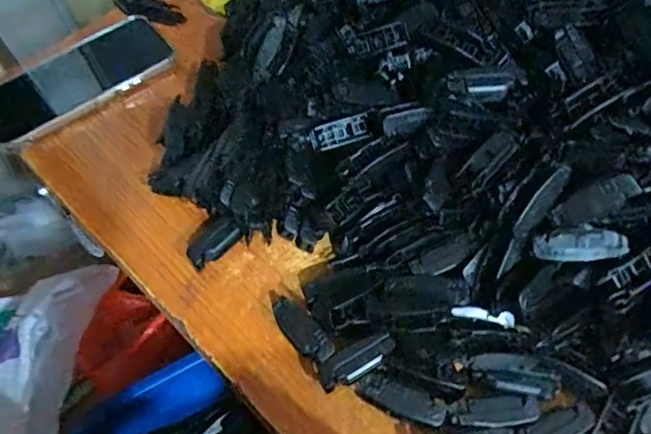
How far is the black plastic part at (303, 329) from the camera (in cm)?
32.4
